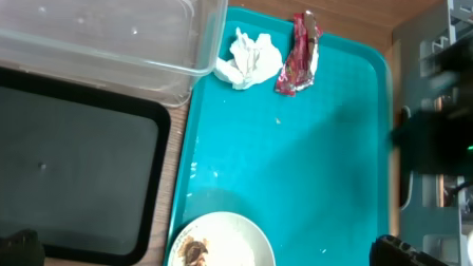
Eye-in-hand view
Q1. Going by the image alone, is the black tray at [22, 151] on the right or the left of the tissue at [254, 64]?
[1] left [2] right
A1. 1

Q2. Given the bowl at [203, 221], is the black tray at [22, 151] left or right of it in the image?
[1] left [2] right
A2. 1

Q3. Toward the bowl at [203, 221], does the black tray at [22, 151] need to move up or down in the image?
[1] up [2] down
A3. 2

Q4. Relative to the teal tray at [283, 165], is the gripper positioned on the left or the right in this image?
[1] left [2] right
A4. 1

